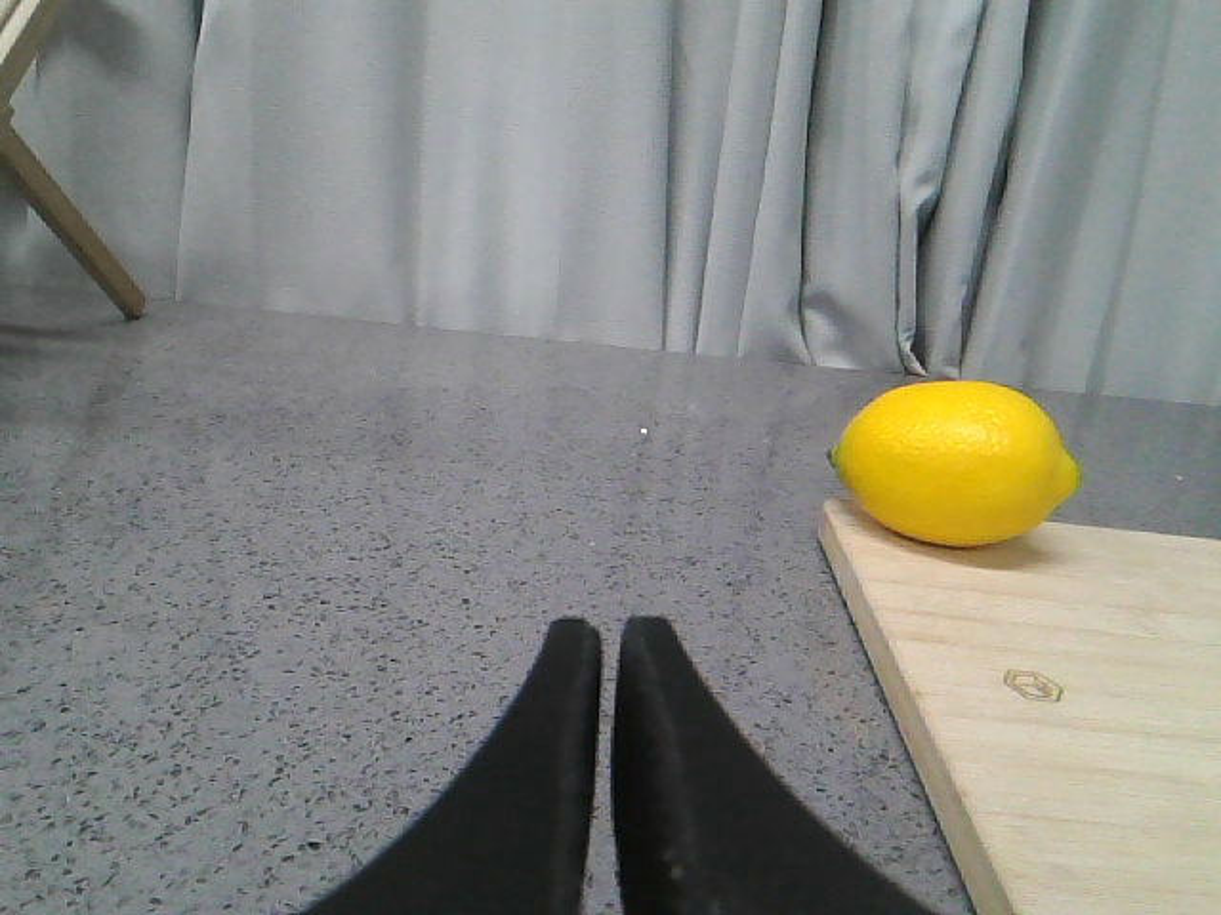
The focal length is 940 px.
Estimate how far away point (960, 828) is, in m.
0.238
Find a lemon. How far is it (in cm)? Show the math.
Pixel: (954, 464)
Edge pixels: (873, 518), (1041, 406)
Apparent size = √((1041 − 873)² + (518 − 406)²) = 202 px
Real size ≈ 7.7 cm
Distance = focal length × real size / apparent size = 940 × 7.7 / 202 = 35.8 cm
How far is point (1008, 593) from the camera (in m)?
0.351
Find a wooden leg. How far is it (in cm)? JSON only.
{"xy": [67, 229], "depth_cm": 57.1}
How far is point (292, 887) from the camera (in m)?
0.216
